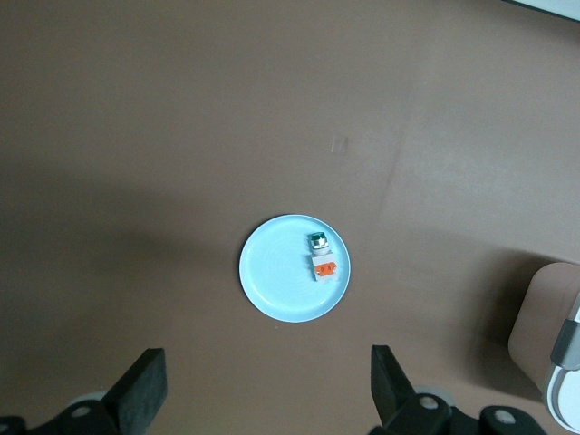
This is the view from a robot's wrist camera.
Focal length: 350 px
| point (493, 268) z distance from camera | 600 mm |
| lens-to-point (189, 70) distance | 557 mm |
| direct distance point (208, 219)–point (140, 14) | 339 mm |
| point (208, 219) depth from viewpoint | 589 mm |
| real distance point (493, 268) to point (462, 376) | 202 mm |
